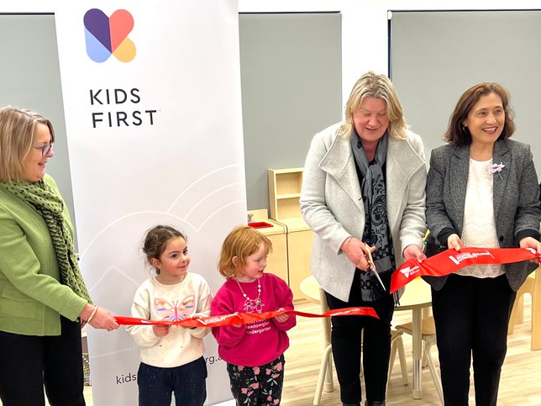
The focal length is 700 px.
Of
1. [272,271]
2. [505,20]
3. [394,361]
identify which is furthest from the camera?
[505,20]

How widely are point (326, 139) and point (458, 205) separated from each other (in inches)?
24.9

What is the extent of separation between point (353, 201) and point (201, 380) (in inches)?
39.5

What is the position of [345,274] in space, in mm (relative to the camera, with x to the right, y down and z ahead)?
(331, 316, 3060)

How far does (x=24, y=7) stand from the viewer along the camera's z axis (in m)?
5.06

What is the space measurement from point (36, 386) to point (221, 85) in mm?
1639

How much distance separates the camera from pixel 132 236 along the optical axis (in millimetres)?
3268

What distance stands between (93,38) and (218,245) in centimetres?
113

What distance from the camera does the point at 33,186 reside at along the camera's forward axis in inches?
98.4

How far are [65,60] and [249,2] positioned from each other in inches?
116

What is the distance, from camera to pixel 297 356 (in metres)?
4.63

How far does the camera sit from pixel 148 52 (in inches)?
126

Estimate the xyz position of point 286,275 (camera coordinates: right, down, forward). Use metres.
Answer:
(0.13, 0.59, 5.68)

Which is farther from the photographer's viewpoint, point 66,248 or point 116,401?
point 116,401

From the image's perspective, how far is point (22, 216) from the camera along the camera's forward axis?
7.96 ft

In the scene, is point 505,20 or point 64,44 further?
point 505,20

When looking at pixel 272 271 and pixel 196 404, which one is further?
pixel 272 271

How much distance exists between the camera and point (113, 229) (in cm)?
322

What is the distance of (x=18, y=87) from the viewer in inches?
200

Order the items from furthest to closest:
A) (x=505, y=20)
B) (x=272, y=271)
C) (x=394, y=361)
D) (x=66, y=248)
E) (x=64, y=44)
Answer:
(x=505, y=20) > (x=272, y=271) > (x=394, y=361) > (x=64, y=44) > (x=66, y=248)

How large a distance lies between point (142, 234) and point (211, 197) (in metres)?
0.40

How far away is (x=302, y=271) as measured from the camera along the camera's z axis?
18.7 feet

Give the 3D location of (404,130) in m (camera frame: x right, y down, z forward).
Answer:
(0.58, -0.31, 3.08)
